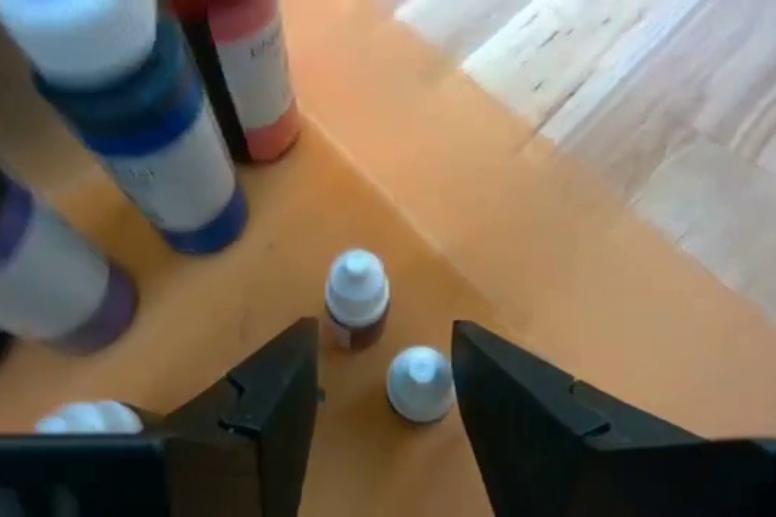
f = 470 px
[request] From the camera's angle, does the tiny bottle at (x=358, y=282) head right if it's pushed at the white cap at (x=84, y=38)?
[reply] no
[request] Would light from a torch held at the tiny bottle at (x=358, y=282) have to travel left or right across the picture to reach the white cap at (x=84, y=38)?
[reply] left
